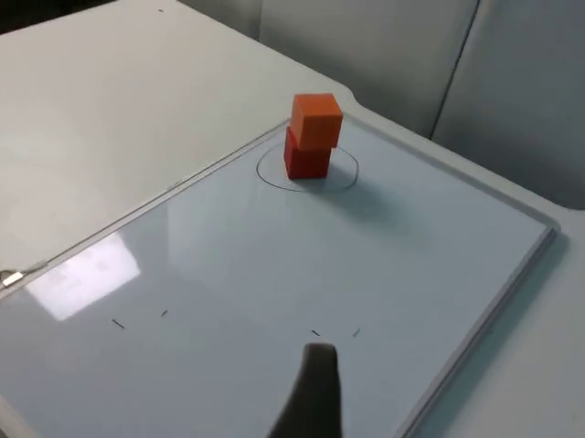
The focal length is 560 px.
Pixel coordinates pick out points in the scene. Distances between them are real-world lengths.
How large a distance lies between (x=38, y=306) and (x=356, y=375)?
31.0cm

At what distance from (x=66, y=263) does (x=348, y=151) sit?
39.6 cm

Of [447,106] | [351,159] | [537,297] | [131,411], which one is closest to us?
[131,411]

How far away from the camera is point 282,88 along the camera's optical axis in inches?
34.75

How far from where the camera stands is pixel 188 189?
68.1cm

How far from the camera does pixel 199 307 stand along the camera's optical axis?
555 mm

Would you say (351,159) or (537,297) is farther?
(351,159)

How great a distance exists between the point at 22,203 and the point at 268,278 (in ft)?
0.98

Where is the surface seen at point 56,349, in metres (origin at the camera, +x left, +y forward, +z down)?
(0.212, 0.507, 0.104)

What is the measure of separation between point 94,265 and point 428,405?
14.07 inches

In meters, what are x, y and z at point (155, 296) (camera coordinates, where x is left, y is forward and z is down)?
(0.136, 0.560, 0.062)

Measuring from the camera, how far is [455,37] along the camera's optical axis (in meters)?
0.80

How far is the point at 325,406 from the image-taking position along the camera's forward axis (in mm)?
89

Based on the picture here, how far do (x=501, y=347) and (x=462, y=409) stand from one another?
91mm

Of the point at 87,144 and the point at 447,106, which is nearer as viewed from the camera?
the point at 87,144

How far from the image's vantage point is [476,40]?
0.78m

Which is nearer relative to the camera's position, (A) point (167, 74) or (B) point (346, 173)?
(B) point (346, 173)

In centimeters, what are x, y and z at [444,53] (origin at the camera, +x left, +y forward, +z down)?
(-22.4, 82.2, -26.6)

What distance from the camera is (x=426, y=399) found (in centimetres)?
50.9

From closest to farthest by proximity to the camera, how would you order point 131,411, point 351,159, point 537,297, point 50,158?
point 131,411, point 537,297, point 50,158, point 351,159

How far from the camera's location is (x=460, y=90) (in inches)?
32.84

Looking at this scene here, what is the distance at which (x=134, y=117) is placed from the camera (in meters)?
0.79

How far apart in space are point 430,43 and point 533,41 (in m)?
0.15
